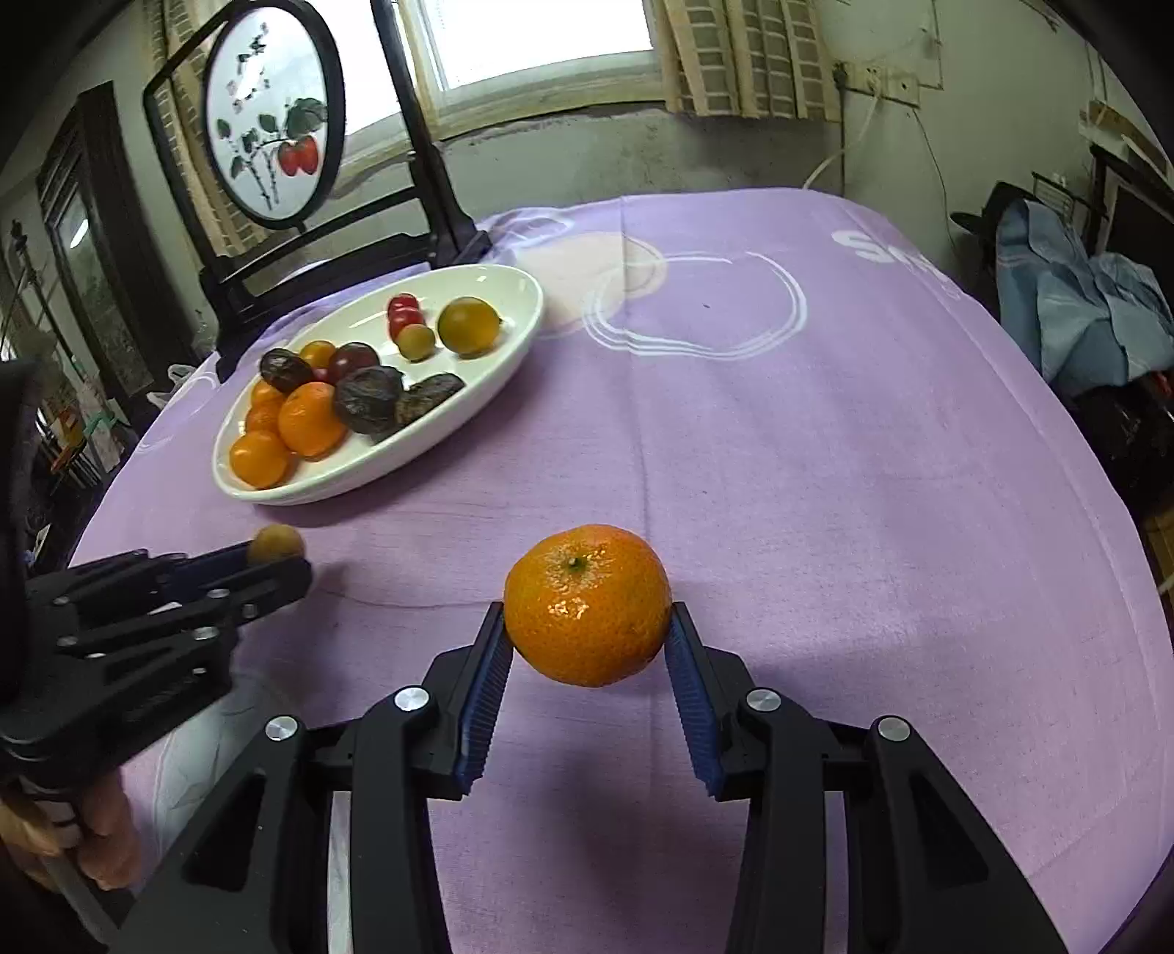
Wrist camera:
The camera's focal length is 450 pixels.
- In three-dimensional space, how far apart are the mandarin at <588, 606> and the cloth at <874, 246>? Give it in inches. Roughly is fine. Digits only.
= 15
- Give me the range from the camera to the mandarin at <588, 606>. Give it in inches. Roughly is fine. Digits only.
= 4
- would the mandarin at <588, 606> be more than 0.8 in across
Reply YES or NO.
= YES
